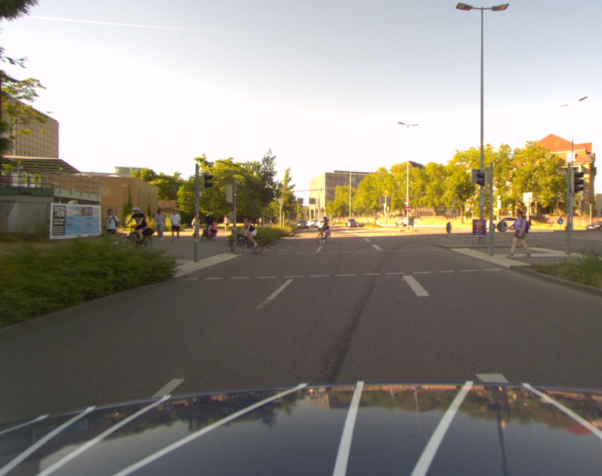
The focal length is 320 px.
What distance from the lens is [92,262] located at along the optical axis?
7196 mm

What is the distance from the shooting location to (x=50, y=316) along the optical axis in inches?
232

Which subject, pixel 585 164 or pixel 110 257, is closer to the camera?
pixel 110 257

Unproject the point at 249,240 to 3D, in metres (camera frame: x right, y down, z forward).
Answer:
(-2.10, 0.09, 15.24)

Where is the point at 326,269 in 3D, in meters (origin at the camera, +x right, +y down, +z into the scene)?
(0.94, 1.02, 10.56)

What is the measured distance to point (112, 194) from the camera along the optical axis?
4051cm

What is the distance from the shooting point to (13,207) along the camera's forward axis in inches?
734

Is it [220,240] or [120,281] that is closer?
[120,281]

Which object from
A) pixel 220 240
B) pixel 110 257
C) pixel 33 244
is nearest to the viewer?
pixel 110 257

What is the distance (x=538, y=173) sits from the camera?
5797 cm

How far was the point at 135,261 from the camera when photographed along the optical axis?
859cm

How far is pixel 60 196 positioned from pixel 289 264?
14226mm

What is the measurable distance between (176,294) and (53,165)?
65.3 meters

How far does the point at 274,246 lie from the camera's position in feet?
65.3

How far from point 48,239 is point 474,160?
2954 inches

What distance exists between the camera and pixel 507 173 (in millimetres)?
61692

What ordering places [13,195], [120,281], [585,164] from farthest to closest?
[585,164]
[13,195]
[120,281]

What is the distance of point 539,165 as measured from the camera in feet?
203

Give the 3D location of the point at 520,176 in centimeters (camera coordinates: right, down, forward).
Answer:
(4469, -1227, 5759)

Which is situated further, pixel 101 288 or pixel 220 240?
pixel 220 240

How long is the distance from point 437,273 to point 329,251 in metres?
7.66

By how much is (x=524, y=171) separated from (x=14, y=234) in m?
72.0

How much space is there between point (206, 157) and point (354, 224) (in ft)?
91.6
